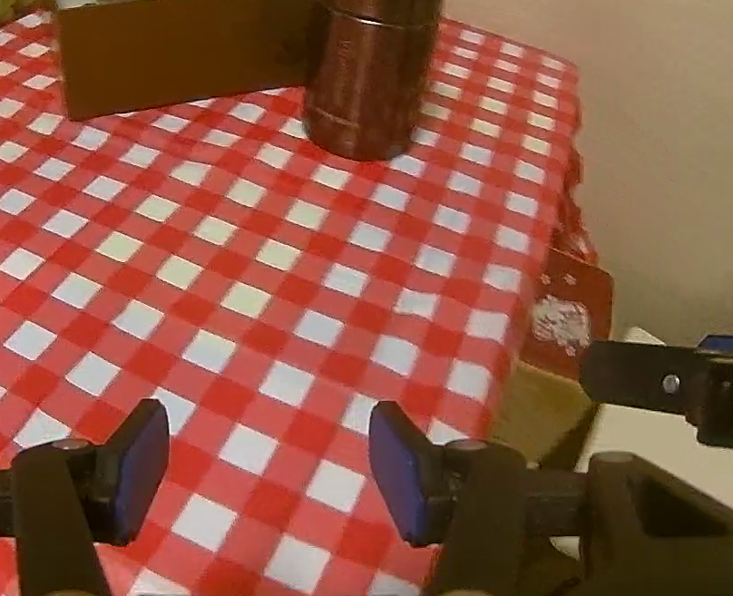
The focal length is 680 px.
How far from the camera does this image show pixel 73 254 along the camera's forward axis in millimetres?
469

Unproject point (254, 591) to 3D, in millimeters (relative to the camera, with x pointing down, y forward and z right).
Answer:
(154, 327, -54)

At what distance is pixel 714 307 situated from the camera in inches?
39.78

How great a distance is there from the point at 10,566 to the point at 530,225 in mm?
479

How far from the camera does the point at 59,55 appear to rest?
20.88 inches

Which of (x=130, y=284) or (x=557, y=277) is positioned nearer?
(x=130, y=284)

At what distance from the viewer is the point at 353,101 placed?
22.29 inches

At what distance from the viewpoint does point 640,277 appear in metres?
1.030

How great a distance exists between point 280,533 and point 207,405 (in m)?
0.096

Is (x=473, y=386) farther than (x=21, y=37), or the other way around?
(x=21, y=37)

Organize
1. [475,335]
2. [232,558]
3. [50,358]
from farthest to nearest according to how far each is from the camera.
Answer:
[475,335], [50,358], [232,558]

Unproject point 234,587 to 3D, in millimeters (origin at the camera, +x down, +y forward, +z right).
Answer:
(152, 326, -64)

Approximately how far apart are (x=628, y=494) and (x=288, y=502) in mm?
306

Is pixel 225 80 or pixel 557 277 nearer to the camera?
pixel 225 80

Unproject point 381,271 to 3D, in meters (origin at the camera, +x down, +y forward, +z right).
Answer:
(-0.020, 0.516, 0.011)

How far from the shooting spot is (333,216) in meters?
0.551

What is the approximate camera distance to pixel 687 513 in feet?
0.271

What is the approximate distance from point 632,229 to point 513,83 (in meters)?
0.353

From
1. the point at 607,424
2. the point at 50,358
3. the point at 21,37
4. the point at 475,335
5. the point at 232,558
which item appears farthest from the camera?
the point at 607,424

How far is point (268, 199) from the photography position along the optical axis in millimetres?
552

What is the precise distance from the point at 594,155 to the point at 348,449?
0.697 metres

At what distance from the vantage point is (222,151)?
58.6 centimetres

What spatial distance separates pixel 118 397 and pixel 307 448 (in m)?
0.119
